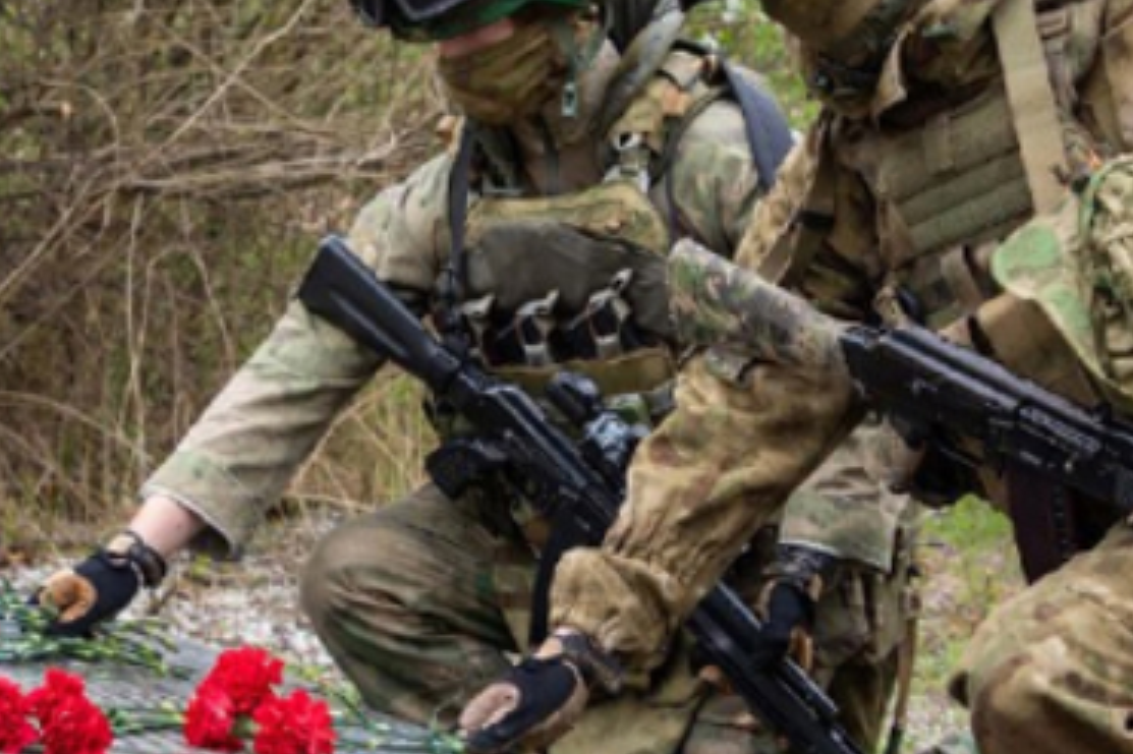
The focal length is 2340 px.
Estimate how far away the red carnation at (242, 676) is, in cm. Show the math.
Opposite edges: (277, 656), (232, 714)
Physical size: about 9.0 cm
Apparent size = sqrt((277 - 232)^2 + (714 - 656)^2) = 73 px
Depth = focal length * physical size / apparent size = 2340 * 9.0 / 73 = 288.5 cm
